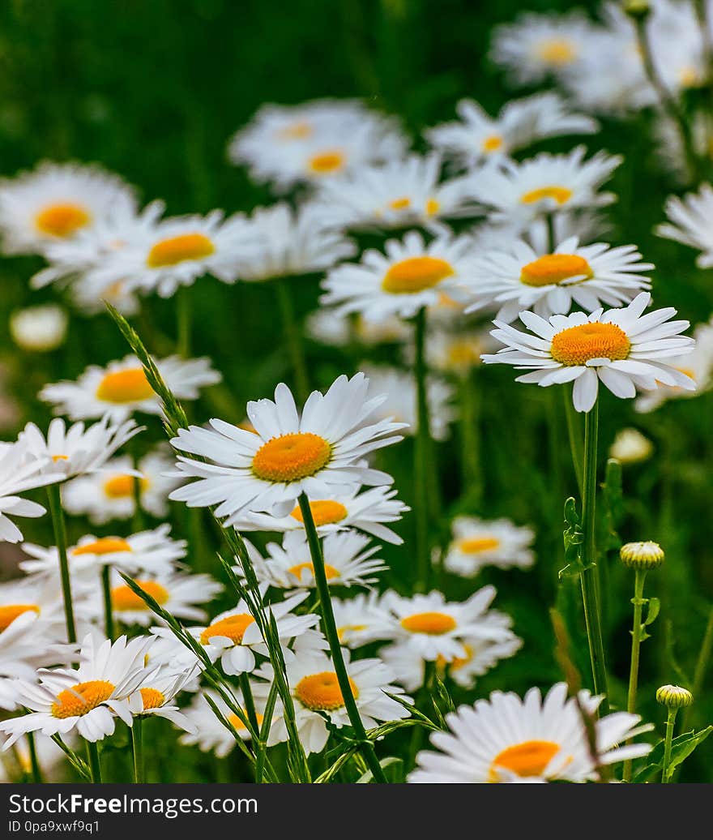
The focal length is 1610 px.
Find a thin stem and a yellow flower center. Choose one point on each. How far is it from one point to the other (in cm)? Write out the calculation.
Thin stem: pixel (591, 557), depth ≈ 38.5 cm
Yellow flower center: pixel (292, 457), depth ≈ 37.2 cm
Offset across the image ≈ 7.5 cm
Depth offset = 38.5 - 37.2 = 1.3 cm
Distance = √(offset across the image² + depth offset²) = √(7.5² + 1.3²) = 7.6 cm
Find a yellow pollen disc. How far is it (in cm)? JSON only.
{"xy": [590, 344], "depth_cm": 38.1}
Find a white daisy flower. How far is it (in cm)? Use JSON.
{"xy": [527, 740], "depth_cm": 33.1}
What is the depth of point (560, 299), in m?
0.45
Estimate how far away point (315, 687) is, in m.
0.41
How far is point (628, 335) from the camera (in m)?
0.39
